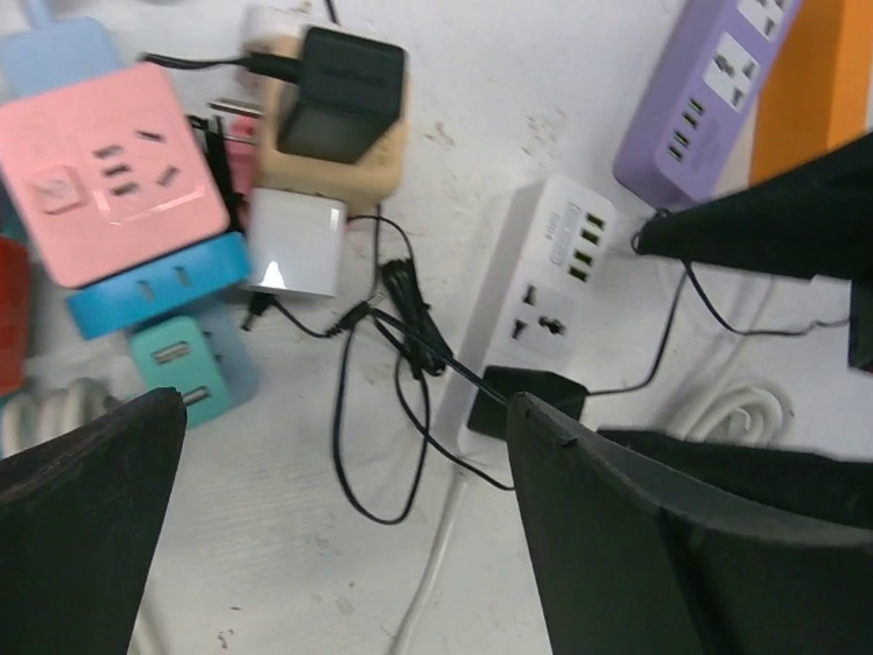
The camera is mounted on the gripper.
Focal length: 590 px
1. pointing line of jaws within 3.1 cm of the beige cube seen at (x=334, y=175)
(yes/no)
yes
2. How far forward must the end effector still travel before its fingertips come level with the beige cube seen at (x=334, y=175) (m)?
0.115 m
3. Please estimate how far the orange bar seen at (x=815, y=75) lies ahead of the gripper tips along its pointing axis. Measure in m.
0.273 m
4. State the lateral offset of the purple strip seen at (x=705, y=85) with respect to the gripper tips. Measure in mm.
right 199 mm
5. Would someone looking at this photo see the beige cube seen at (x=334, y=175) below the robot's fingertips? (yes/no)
no
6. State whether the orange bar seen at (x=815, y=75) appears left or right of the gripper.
right
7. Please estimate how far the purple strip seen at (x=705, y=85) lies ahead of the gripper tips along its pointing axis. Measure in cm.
24.5 cm
